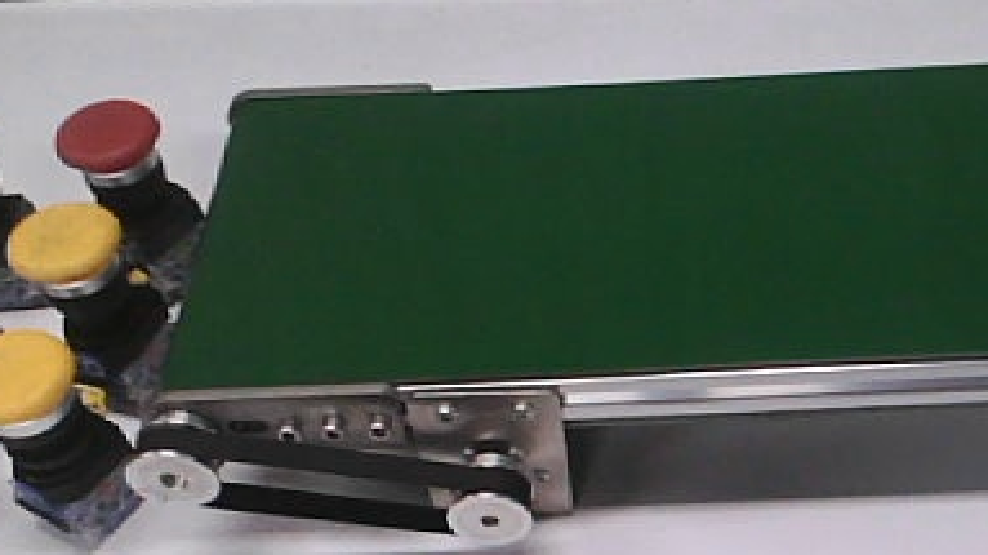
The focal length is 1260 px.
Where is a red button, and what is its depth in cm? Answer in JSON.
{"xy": [107, 138], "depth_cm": 47.6}
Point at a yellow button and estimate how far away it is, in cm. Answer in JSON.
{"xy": [14, 378], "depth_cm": 40.2}
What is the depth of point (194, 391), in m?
0.400
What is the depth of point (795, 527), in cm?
44.8
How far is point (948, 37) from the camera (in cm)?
61.7
